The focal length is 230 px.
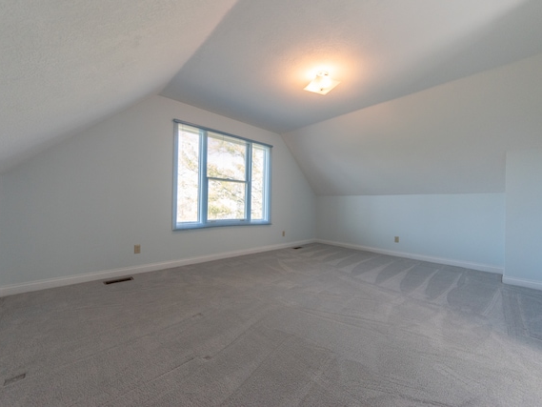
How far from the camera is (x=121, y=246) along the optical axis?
2.89m

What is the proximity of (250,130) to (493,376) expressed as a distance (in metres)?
4.12

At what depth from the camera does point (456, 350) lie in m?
1.51

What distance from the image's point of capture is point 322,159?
469cm

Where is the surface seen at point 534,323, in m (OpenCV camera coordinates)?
(2.15, 0.98, 1.87)

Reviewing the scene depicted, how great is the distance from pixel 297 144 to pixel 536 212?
353 cm

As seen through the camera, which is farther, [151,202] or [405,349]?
[151,202]

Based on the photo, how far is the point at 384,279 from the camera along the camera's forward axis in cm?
293

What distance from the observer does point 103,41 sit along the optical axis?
3.84 ft

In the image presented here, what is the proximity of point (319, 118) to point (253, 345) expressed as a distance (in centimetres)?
345

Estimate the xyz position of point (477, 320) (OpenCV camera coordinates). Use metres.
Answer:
(1.72, 0.97, 1.91)

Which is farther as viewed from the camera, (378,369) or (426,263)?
(426,263)

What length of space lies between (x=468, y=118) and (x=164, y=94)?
12.9 feet

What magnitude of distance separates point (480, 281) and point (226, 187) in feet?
12.5

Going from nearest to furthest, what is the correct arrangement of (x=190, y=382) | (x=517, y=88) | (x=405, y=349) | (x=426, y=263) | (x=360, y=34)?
(x=190, y=382) < (x=405, y=349) < (x=360, y=34) < (x=517, y=88) < (x=426, y=263)

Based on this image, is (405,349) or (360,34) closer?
(405,349)

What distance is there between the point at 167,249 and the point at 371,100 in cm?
350

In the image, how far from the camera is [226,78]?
105 inches

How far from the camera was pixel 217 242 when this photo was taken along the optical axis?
12.5ft

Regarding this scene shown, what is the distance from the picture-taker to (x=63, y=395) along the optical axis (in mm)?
1104

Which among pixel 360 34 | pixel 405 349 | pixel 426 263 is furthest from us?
pixel 426 263

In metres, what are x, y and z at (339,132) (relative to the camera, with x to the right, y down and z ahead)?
(1.18, -1.23, 3.95)

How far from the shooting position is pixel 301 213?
5.34 meters
